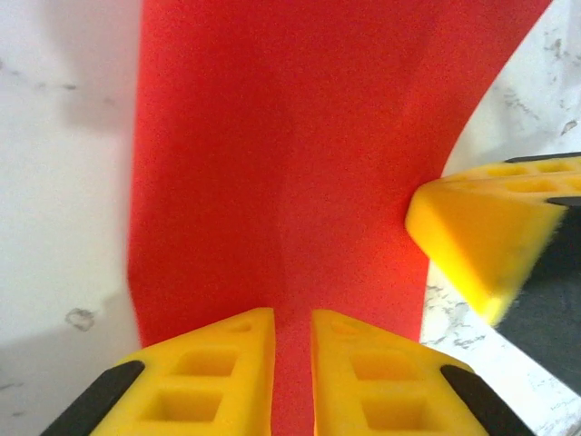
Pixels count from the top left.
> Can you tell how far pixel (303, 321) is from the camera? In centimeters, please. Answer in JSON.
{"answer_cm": 10.2}
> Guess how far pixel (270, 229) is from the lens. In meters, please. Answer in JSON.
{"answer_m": 0.086}
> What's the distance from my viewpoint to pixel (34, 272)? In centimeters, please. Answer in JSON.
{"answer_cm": 6.0}
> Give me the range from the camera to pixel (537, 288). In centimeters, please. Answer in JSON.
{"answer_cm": 8.2}
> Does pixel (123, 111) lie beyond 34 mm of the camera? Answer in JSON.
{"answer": true}
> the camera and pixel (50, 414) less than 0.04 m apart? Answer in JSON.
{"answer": false}
